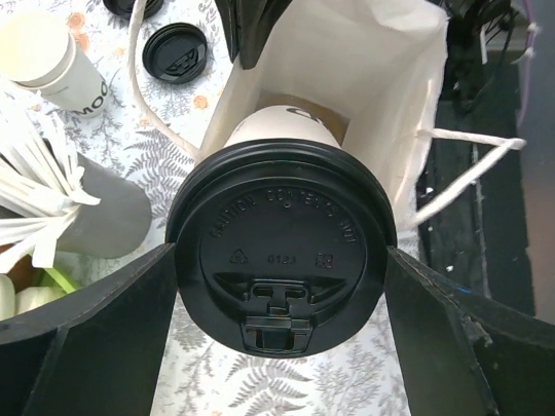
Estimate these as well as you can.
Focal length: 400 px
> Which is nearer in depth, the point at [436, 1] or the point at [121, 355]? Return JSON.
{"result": "point at [121, 355]"}
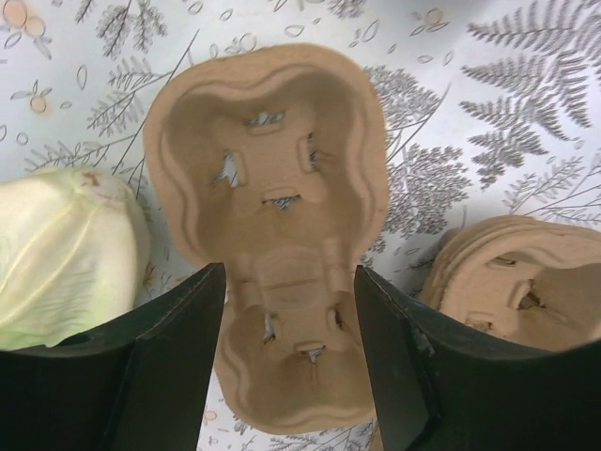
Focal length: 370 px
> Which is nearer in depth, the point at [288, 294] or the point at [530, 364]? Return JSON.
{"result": "point at [530, 364]"}
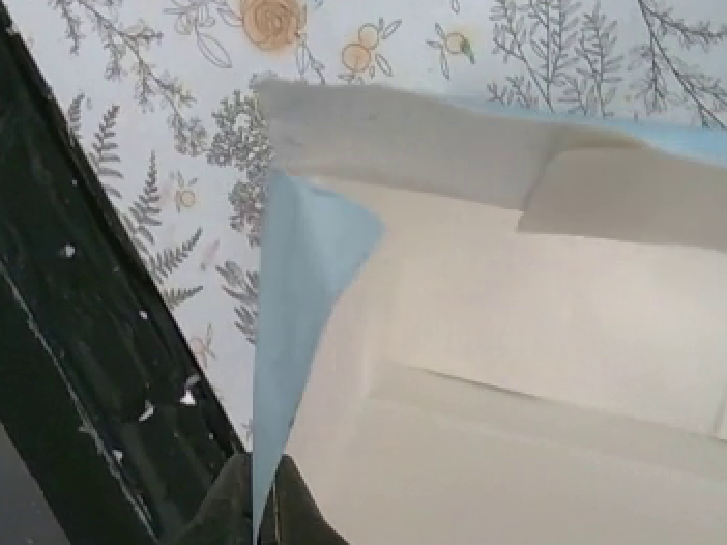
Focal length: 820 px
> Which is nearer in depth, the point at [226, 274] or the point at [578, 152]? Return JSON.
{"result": "point at [578, 152]"}
